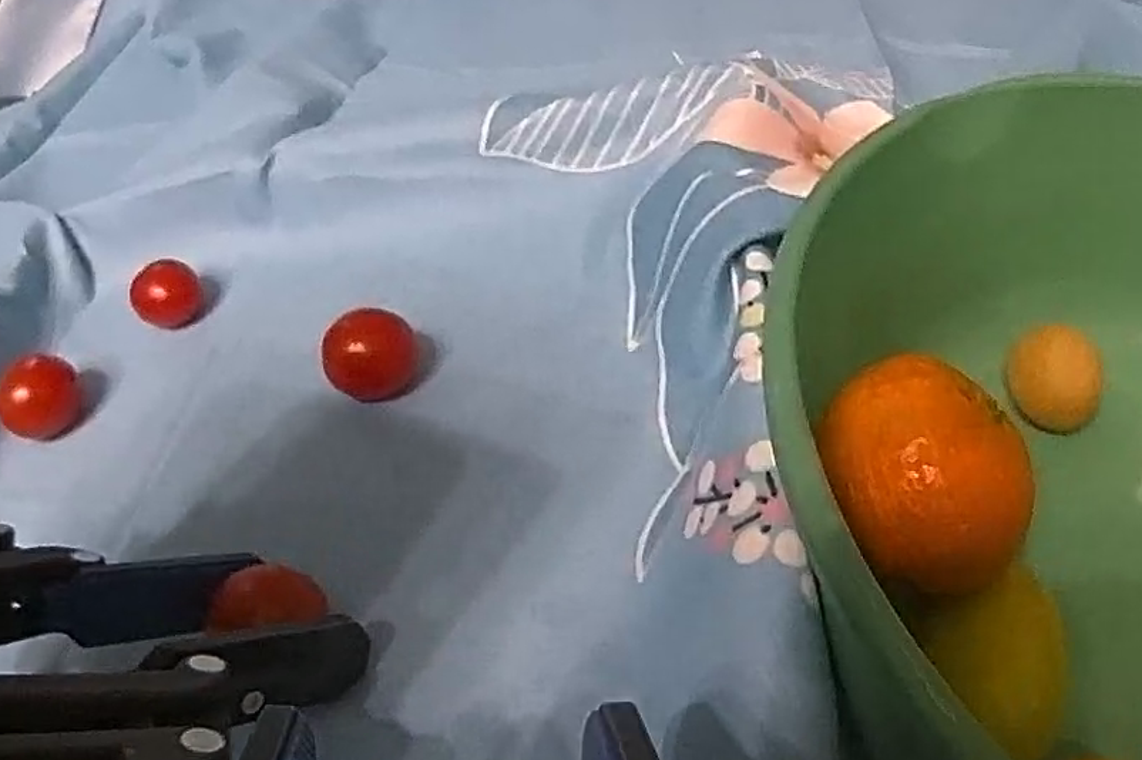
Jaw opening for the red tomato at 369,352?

~1.1 inches.

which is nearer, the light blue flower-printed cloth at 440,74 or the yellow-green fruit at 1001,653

The yellow-green fruit.

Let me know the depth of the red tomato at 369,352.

~9.5 inches.

